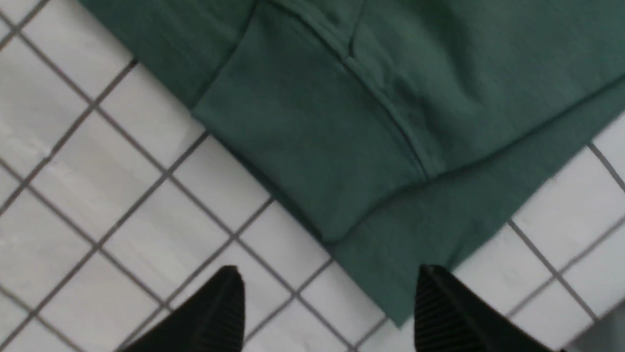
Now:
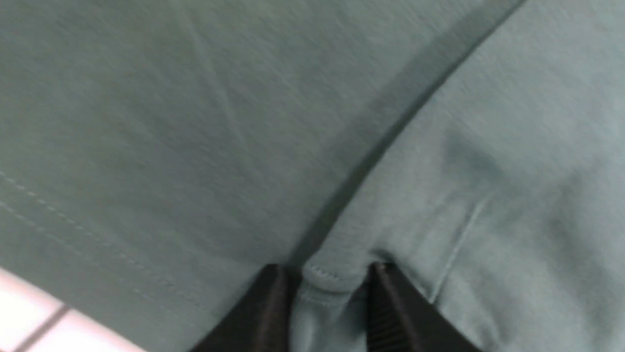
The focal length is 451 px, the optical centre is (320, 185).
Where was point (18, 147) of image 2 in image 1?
out of view
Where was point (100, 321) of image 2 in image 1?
[160, 89]
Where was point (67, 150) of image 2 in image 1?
out of view
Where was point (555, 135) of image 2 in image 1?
out of view
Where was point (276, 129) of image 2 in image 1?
out of view
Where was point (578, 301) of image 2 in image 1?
[463, 87]
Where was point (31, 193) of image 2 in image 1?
out of view
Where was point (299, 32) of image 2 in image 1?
out of view
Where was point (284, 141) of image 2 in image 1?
out of view
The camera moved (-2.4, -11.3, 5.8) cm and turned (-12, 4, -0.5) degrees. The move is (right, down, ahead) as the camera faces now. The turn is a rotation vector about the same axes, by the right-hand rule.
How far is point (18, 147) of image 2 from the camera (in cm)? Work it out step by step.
In image 1: out of view, so can't triangulate
Estimated depth ≈ 9.2 cm
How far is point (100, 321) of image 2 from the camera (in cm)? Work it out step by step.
In image 1: (160, 89)
Lens distortion: small
Corrected for the turn = (160, 89) rotated by (12, -4, 0.5) degrees = (112, -22)
Disparity in y = -22 - 321 = -343 px
Pixels from centre = -22 - 185 = -207 px
Depth = (focal length * move down - pixels from centre * move ahead) / disparity = (451 * (-11.3) - (-207) * 5.8) / (-343) = (-5096.3 - (-1200.6)) / (-343) = -3895.7 / (-343) = 11.4 cm
